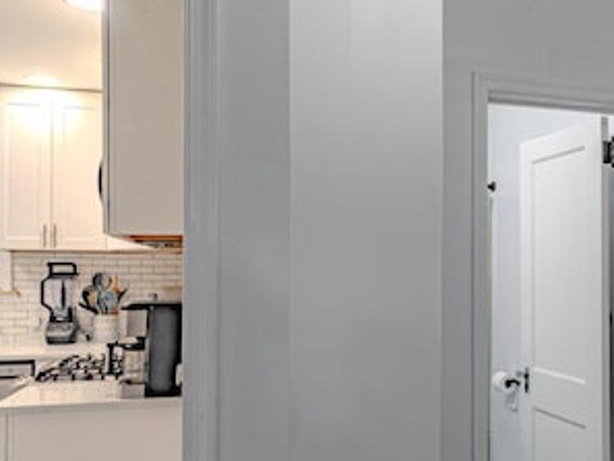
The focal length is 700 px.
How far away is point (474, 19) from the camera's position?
2504 millimetres

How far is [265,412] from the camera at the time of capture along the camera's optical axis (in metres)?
1.54

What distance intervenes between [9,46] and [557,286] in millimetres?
2979

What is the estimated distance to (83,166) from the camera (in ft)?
15.0

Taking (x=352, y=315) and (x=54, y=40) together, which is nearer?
(x=352, y=315)

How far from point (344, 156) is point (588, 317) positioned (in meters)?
1.63

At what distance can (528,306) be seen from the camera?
3.36 m

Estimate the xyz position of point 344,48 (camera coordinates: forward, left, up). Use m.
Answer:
(1.74, -0.10, 0.44)

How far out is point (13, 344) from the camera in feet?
15.3

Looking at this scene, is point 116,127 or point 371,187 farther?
point 116,127

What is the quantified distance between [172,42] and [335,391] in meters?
1.43

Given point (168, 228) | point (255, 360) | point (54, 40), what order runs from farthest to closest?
point (54, 40)
point (168, 228)
point (255, 360)

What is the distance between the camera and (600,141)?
2.80m

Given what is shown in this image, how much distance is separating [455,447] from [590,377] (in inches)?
31.6

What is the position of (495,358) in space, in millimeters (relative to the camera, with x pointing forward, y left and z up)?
(4254, -1182, -803)

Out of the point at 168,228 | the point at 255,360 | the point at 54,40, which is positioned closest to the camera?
the point at 255,360

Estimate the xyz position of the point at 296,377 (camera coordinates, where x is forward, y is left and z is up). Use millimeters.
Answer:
(1654, 21, -349)

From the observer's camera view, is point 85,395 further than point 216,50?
Yes

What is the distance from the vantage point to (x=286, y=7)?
1.62 meters

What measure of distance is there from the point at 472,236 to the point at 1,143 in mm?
3213

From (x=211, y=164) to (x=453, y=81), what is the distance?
1213mm

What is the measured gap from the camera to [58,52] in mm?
3936

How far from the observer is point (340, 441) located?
167cm
